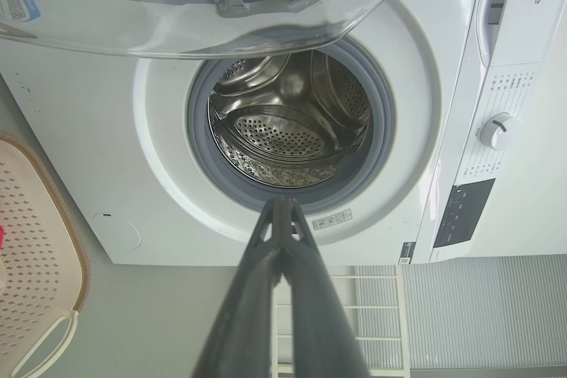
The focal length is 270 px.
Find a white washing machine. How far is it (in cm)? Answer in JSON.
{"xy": [440, 59], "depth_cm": 36.4}
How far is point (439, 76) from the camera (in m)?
0.377
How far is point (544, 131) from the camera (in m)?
0.436
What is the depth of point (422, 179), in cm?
46.8
